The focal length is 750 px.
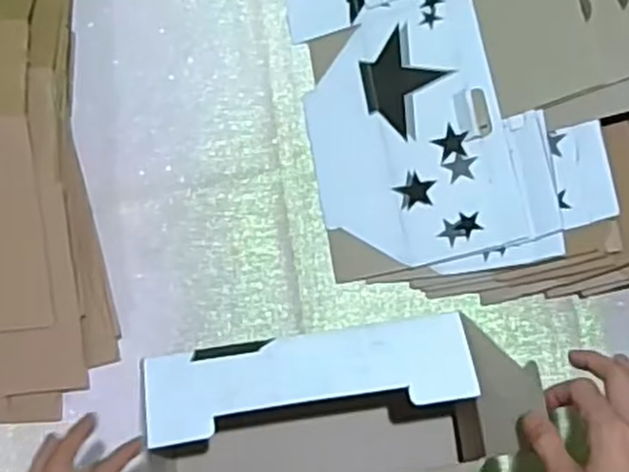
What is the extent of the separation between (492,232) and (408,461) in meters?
0.227

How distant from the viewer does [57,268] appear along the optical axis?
0.692m

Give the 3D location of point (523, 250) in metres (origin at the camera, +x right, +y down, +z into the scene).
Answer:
(0.192, 0.013, 0.694)

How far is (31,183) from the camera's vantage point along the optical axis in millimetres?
683

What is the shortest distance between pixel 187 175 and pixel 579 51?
398 millimetres

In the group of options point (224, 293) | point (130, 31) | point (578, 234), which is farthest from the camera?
point (130, 31)

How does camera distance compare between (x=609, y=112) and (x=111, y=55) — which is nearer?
(x=609, y=112)

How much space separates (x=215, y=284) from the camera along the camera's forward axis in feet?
2.458

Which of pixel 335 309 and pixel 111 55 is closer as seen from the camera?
pixel 335 309

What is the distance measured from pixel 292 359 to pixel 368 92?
1.008ft

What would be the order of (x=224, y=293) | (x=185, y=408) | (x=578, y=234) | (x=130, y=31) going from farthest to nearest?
(x=130, y=31) > (x=224, y=293) > (x=578, y=234) > (x=185, y=408)

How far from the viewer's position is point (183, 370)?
60.1 cm

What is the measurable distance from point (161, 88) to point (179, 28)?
0.243 feet

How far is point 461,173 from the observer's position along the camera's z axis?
724 millimetres

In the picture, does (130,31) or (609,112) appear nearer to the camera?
(609,112)

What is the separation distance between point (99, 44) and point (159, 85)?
0.084 metres

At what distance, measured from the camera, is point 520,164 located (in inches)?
27.85

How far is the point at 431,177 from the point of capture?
0.735 m

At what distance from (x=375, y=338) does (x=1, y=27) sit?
1.766 ft

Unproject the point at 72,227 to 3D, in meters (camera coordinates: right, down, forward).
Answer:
(-0.229, -0.008, 0.709)

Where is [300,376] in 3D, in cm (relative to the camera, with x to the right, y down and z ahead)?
(-1.1, 11.3, 60.1)

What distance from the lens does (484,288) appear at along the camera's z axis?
2.338ft

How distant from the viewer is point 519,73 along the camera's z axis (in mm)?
723
